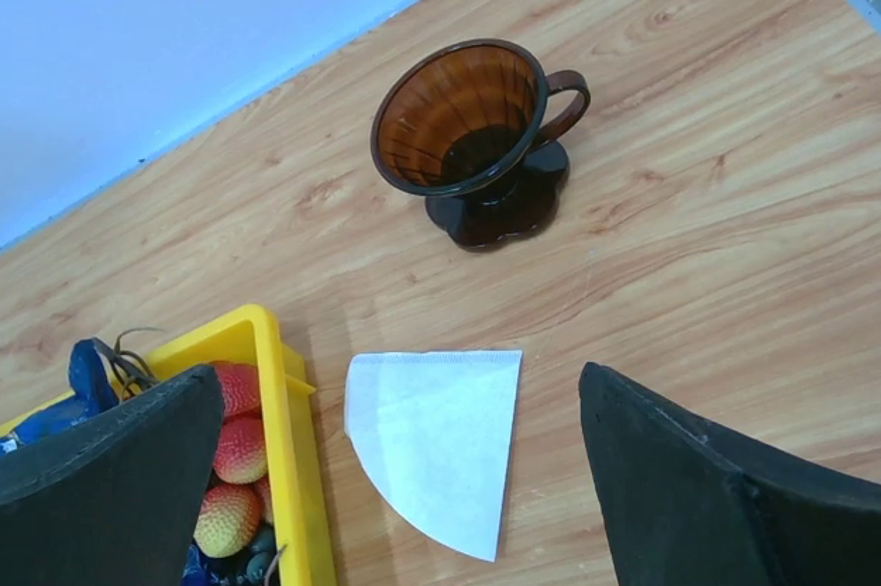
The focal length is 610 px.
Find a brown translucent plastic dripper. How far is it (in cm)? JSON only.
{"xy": [472, 111], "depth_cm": 38.4}
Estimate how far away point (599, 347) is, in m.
0.337
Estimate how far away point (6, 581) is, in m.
0.069
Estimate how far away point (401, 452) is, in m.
0.354
